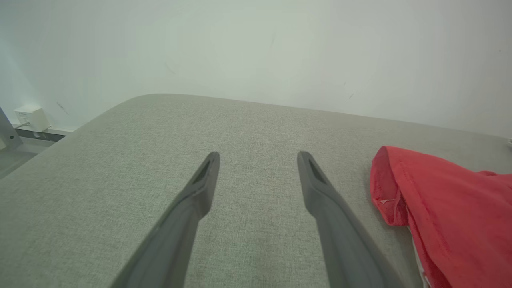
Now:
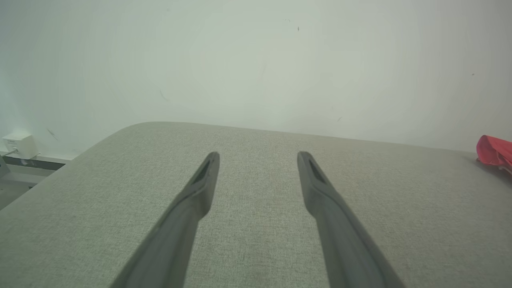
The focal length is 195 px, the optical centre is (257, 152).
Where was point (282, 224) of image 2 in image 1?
[285, 194]
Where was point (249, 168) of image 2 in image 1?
[253, 139]
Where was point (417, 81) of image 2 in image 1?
[440, 55]
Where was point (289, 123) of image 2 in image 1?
[298, 99]
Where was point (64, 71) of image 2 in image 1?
[69, 42]
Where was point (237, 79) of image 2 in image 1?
[245, 50]
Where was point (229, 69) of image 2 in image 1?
[237, 39]
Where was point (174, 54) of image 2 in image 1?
[179, 22]
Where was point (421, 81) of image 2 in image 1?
[443, 56]
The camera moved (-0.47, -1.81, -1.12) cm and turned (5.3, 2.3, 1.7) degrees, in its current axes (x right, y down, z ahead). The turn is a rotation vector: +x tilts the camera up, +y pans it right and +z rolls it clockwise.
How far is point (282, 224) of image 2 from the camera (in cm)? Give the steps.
Same point in image 1: (285, 194)
Lens distortion: small
Without the rotation = (285, 194) rotated by (-5.3, -2.3, -1.7) degrees = (279, 212)
Parallax in y = 212 - 224 = -12 px
Pixels from centre = 212 - 152 = 60 px
Depth = (focal length * move down - pixels from centre * move ahead) / parallax = (195 * (-1.81) - 60 * (-1.12)) / (-12) = (-352.95 - (-67.2)) / (-12) = -285.75 / (-12) = 23.8 cm
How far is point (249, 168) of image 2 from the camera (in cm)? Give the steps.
Same point in image 1: (253, 139)
Lens distortion: small
Without the rotation = (253, 139) rotated by (-5.3, -2.3, -1.7) degrees = (245, 157)
Parallax in y = 157 - 168 = -11 px
Pixels from centre = 157 - 152 = 5 px
Depth = (focal length * move down - pixels from centre * move ahead) / parallax = (195 * (-1.81) - 5 * (-1.12)) / (-11) = (-352.95 - (-5.6)) / (-11) = -347.35 / (-11) = 31.6 cm
